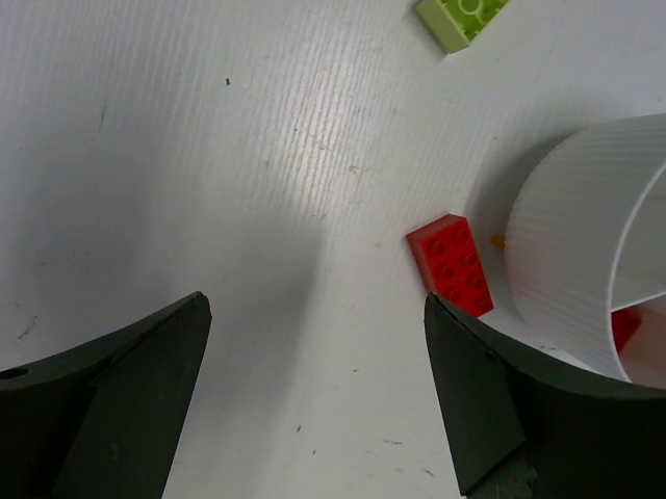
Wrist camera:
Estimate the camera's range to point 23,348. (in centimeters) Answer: 21.0 cm
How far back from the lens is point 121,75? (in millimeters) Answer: 193 mm
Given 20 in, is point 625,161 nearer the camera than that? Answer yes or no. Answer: yes
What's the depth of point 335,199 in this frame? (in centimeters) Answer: 23.3 cm
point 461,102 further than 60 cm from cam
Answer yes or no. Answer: no
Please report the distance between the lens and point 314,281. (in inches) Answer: 9.5 in
